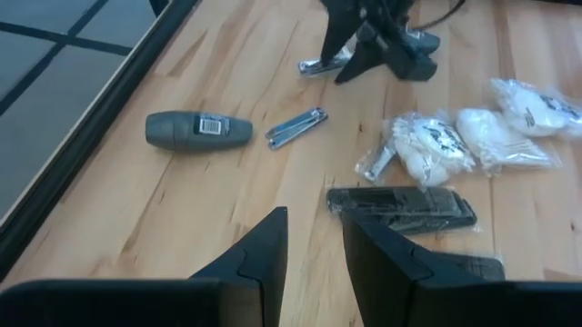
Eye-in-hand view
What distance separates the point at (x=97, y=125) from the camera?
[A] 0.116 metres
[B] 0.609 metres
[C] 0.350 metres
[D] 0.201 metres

C

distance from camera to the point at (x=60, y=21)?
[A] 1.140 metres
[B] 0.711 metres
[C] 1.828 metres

C

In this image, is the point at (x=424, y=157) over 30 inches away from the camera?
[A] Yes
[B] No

B

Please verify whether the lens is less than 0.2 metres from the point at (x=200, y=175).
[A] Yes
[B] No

B

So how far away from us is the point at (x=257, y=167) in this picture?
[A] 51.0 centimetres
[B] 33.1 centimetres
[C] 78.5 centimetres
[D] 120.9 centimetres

B

